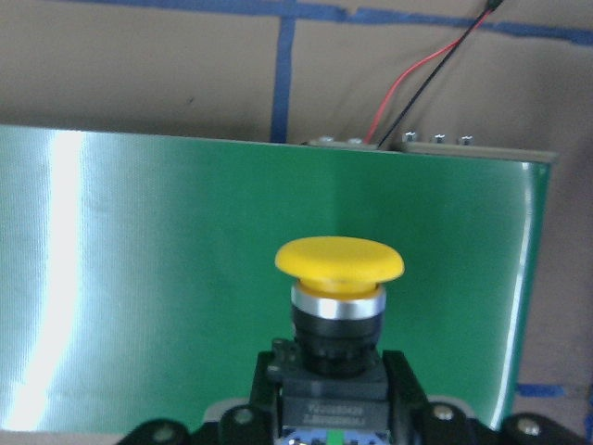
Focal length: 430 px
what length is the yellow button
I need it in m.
0.041 m.

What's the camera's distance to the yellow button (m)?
0.135 m.

